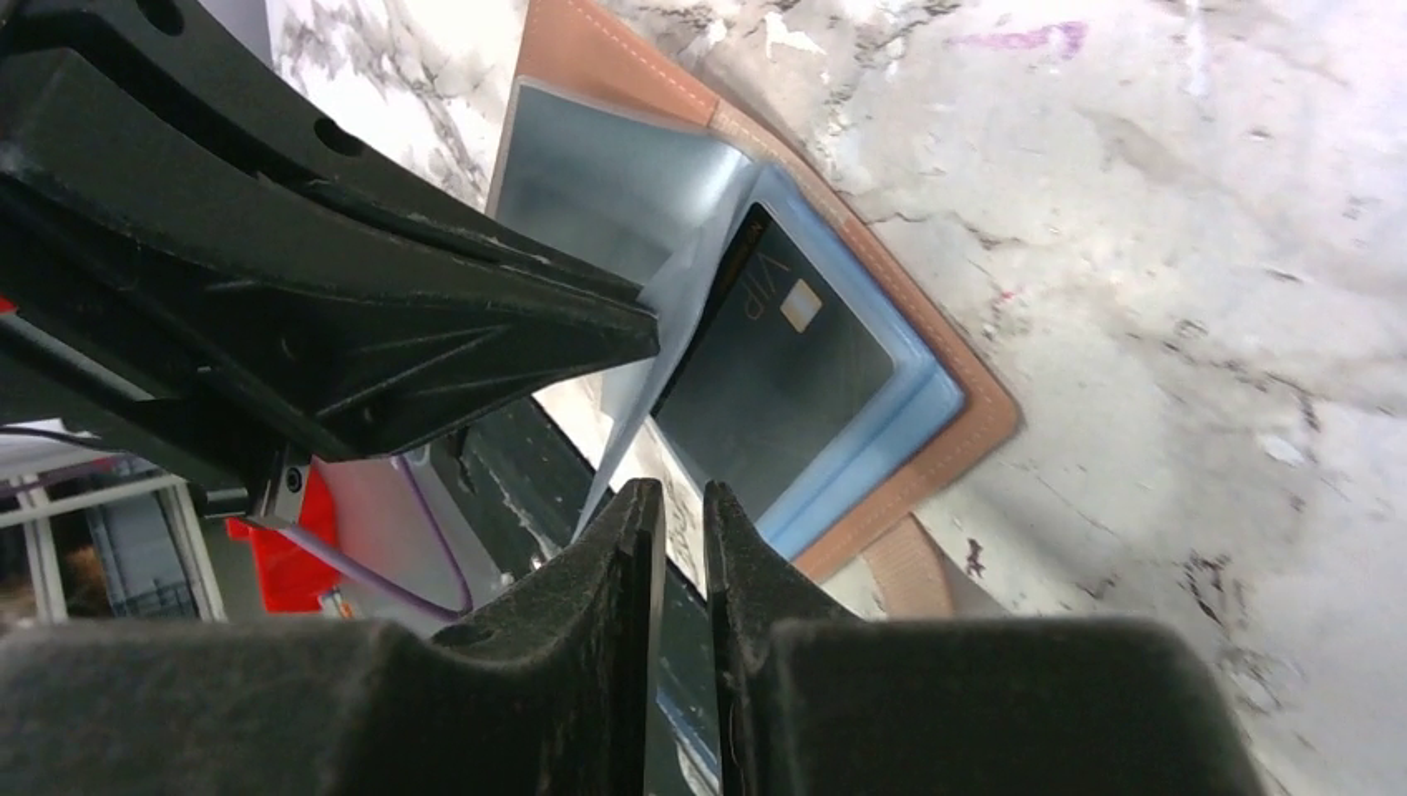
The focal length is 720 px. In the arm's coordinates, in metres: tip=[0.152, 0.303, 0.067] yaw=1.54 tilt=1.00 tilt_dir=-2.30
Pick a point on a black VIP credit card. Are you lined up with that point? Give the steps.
Black VIP credit card: at (783, 368)
Going straight down, the gripper lands at: (827, 442)
Error right in the image ≈ -0.015 m
Error up in the image ≈ 0.016 m
Image right, in the arm's axes = (cos(yaw), sin(yaw)) = (cos(1.54), sin(1.54)) = (0.031, 1.000)
Image up, in the arm's axes = (-sin(yaw), cos(yaw)) = (-1.000, 0.031)
Move = error right × image right + error up × image up = -0.015 × (0.031, 1.000) + 0.016 × (-1.000, 0.031) = (-0.016, -0.015) m
Goal = tip + move = (0.152, 0.303) + (-0.016, -0.015) = (0.136, 0.288) m
Length of the move = √((-0.016)² + (-0.015)²) = 0.022 m
Lined up (within 0.02 m)? 0.022 ≥ 0.02, so no
